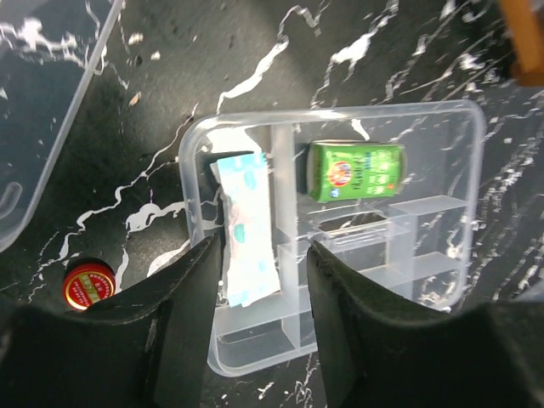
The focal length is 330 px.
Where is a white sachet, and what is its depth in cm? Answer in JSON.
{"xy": [246, 229], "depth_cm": 19.6}
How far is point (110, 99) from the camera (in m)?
0.17
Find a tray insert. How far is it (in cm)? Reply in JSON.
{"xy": [425, 229], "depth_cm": 26.6}
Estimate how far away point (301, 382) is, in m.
0.26
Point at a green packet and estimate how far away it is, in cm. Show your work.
Pixel: (353, 170)
Endpoints: (307, 172), (402, 172)
Size in the image = 402 − 307 = 95 px
True size ≈ 6.2 cm
Distance from the camera = focal length × true size / size in the image = 330 × 6.2 / 95 = 21.5 cm
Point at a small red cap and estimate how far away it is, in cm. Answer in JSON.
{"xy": [87, 284], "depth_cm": 17.6}
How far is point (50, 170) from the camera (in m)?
0.16
